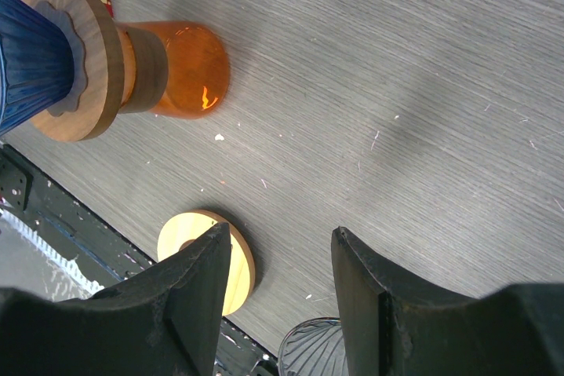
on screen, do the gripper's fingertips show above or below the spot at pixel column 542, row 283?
Above.

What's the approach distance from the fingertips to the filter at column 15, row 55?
6.6 cm.

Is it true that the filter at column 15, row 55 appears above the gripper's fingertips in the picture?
Yes.

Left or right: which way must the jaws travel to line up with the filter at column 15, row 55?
Left.

